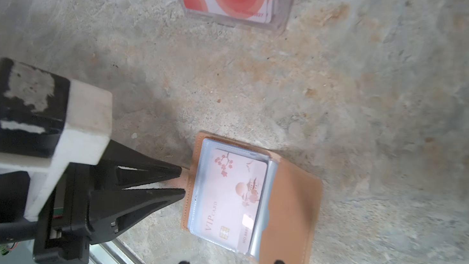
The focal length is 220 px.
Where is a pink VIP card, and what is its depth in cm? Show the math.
Position in the image: (230, 196)
Edges: (218, 243), (238, 155)
Apparent span = √((238 - 218)² + (243 - 155)²) = 90 px
True span ≈ 9.2 cm
Distance = focal length · true span / apparent span = 220 · 9.2 / 90 = 22.5 cm
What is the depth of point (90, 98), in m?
0.116
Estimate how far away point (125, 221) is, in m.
0.208
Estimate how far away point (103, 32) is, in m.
0.280
